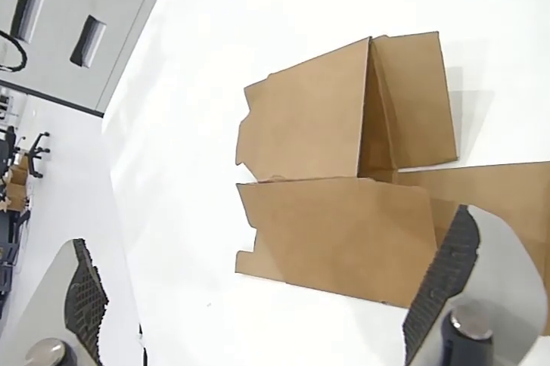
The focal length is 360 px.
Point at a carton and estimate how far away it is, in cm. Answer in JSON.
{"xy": [330, 133], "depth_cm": 19.9}
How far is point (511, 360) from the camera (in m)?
0.082
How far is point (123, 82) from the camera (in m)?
0.623
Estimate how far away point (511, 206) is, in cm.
16.8
